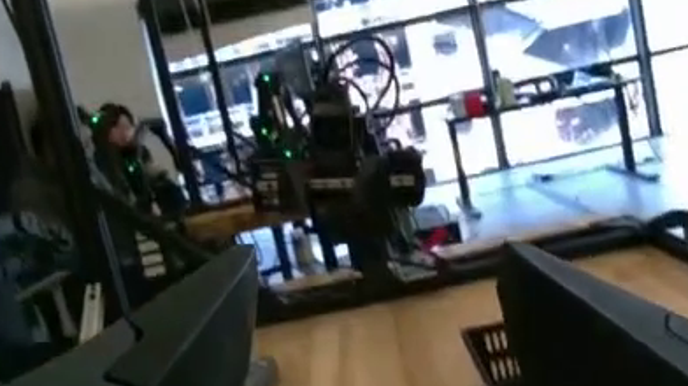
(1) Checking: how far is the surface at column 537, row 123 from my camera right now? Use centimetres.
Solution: 408 cm.
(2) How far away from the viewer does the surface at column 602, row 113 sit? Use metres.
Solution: 4.02 m.
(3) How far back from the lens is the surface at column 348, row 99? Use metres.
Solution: 0.61 m.
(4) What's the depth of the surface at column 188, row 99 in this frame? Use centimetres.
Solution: 416 cm.
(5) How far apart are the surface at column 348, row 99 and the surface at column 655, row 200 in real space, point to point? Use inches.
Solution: 114 in.
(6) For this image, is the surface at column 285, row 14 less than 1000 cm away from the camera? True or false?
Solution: True.
